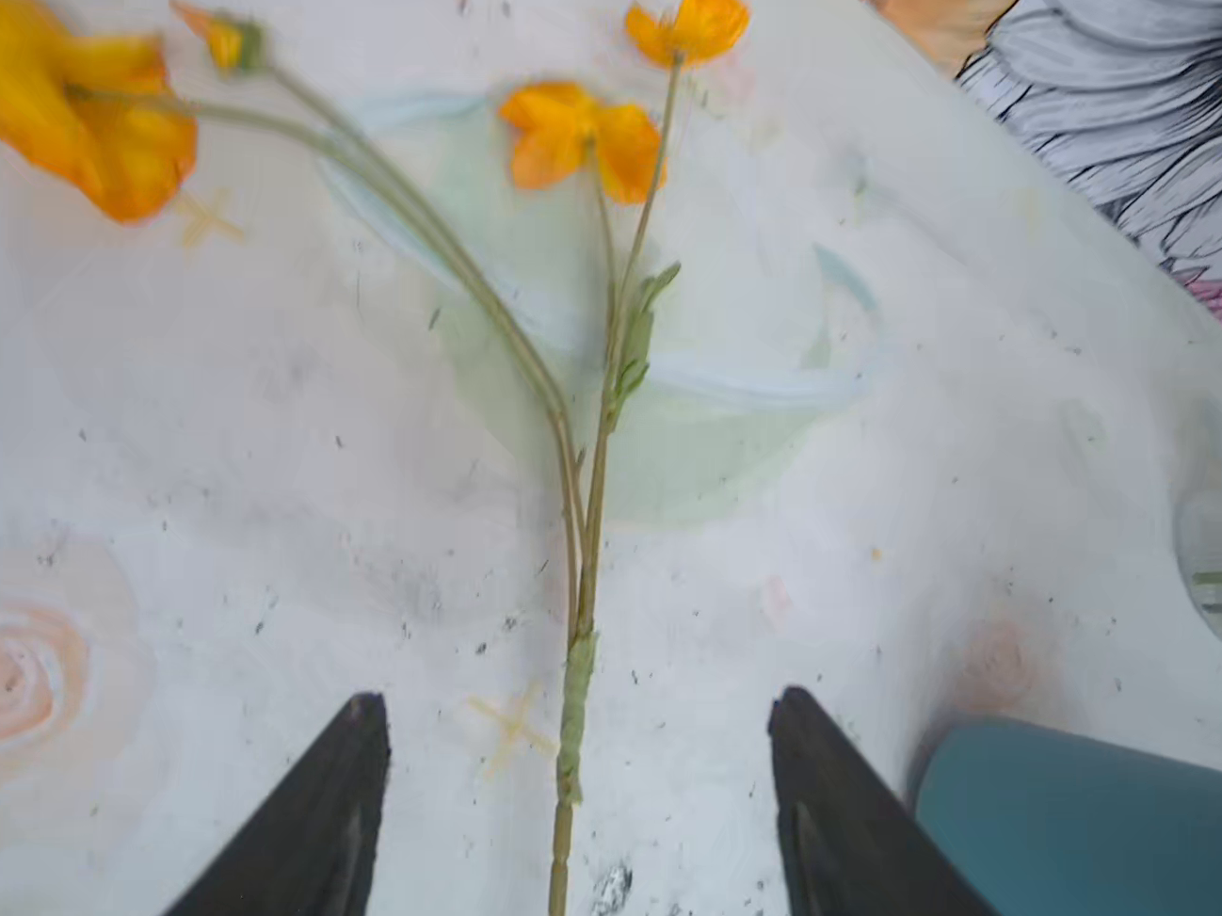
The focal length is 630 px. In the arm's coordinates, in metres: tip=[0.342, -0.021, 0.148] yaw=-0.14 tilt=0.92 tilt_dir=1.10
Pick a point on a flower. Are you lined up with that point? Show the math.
Flower: pixel (12, 63)
Going straight down, the gripper lands at: (422, 688)
Gap right in the picture ~ -0.133 m
Gap up in the picture ~ 0.153 m
Picture right, in the arm's axes = (cos(yaw), sin(yaw)) = (cos(-0.14), sin(-0.14)) = (0.990, -0.140)
Picture up, in the arm's axes = (-sin(yaw), cos(yaw)) = (0.140, 0.990)
Move = gap right * picture right + gap up * picture up = -0.133 * (0.990, -0.140) + 0.153 * (0.140, 0.990) = (-0.110, 0.170) m
Target = tip + move = (0.342, -0.021) + (-0.110, 0.170) = (0.232, 0.149) m
Distance to move = sqrt((-0.110)**2 + 0.170**2) = 0.202 m
Lined up (within 0.02 m)? 0.202 >= 0.02, so no
